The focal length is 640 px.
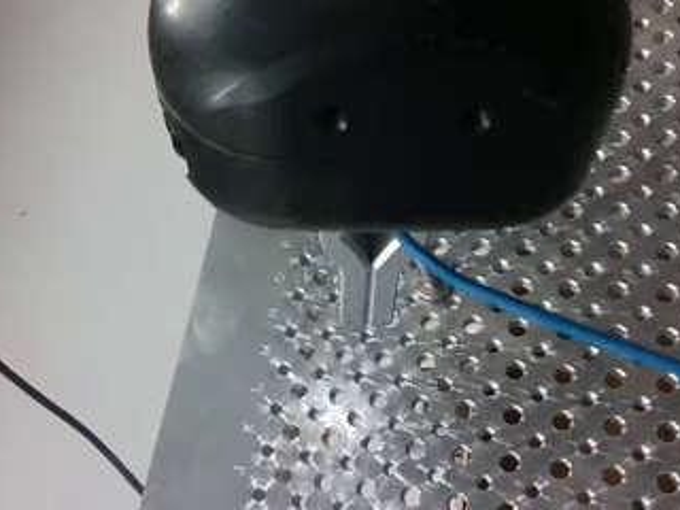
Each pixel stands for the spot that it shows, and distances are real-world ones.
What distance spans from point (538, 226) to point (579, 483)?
0.384ft

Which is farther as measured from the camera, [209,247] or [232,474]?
[209,247]

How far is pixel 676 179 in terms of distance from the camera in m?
0.305

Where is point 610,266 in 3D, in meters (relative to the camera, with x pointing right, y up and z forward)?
(0.121, -0.005, 0.296)

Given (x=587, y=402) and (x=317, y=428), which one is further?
(x=317, y=428)

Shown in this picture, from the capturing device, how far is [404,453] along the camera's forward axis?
288mm

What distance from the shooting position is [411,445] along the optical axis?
29.0cm

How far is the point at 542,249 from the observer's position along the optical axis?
0.309 m

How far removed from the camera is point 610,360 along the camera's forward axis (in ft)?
0.915

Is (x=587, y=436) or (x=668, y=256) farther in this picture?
(x=668, y=256)

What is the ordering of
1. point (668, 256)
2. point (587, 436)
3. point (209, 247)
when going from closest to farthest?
point (587, 436) < point (668, 256) < point (209, 247)

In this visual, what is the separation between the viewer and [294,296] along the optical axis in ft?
1.104

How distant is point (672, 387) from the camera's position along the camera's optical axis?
0.882ft

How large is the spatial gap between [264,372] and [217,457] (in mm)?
46

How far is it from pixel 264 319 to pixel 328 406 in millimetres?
59

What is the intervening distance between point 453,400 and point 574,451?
5.3 cm

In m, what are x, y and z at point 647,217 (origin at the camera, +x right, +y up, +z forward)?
(0.139, 0.017, 0.301)

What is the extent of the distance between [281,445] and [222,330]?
0.231 ft

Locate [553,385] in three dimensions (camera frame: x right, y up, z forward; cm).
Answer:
(9.2, -5.6, 28.1)

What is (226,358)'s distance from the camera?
0.332 meters

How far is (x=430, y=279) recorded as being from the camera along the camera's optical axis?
0.316 metres

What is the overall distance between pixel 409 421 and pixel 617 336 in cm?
9.7

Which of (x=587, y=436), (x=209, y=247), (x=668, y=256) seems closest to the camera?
(x=587, y=436)
